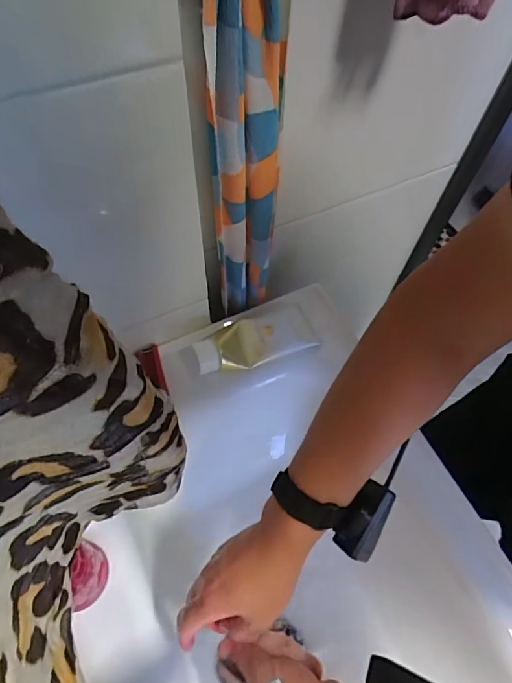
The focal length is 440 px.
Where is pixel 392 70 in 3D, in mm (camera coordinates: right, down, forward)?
(143, -284, 465)

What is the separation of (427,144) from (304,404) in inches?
15.79

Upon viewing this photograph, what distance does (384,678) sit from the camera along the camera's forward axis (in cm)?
39.0

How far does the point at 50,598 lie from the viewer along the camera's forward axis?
0.244 metres

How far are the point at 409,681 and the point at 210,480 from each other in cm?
33.6

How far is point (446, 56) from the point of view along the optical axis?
0.489m

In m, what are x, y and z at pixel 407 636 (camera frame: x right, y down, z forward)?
(0.188, 0.367, 0.553)

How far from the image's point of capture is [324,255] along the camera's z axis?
728 millimetres

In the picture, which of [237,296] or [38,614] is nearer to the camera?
[38,614]

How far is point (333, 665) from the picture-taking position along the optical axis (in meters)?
0.558

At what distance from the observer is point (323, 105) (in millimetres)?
458

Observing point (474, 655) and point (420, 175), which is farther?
point (420, 175)

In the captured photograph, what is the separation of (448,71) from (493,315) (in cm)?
36.6

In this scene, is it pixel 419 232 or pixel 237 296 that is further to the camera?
pixel 419 232

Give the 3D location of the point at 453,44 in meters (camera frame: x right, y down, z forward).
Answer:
(0.212, -0.319, 0.476)

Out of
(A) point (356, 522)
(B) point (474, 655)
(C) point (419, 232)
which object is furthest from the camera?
(C) point (419, 232)

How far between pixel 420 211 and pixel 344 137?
29.4 cm

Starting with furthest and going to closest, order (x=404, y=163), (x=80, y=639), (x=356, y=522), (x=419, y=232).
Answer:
1. (x=419, y=232)
2. (x=404, y=163)
3. (x=80, y=639)
4. (x=356, y=522)

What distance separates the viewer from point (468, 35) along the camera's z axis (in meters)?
0.480

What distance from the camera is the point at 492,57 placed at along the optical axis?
0.547 m

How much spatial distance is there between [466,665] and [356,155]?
2.053ft

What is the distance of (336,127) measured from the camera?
1.616 ft

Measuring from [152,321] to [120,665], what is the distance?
0.380 meters
